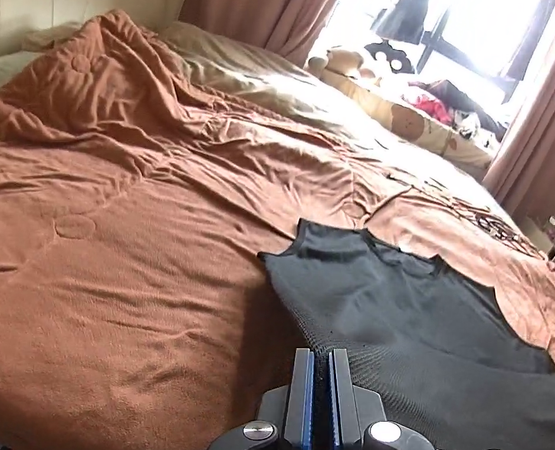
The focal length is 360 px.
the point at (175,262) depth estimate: 0.418 m
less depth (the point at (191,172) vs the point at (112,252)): the point at (112,252)
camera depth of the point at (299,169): 0.827 m
